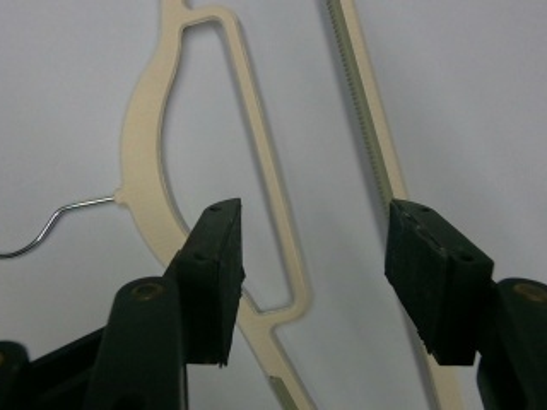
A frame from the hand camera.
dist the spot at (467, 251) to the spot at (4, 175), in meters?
0.195 m
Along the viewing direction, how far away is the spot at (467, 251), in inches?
2.9 in
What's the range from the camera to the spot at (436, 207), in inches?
7.0 in
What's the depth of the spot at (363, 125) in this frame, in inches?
7.1 in
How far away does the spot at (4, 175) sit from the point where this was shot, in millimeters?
176 mm
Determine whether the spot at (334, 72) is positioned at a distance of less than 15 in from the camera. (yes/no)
yes
